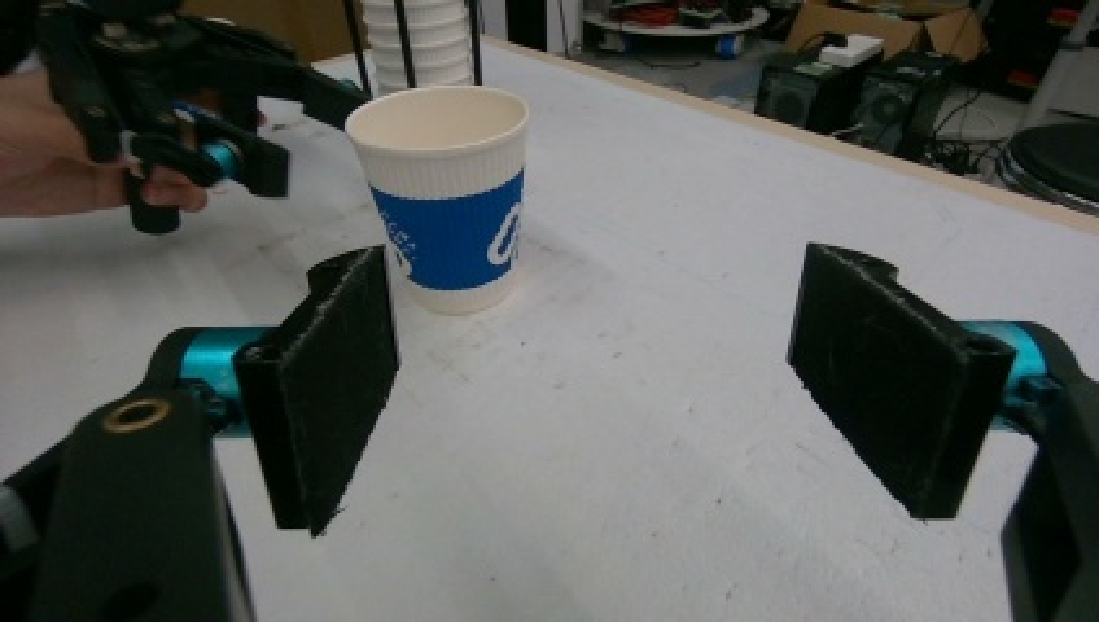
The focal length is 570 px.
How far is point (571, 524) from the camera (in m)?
0.196
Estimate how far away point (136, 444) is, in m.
0.062
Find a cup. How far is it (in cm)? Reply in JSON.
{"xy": [447, 195], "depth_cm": 23.4}
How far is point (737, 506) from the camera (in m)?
0.200
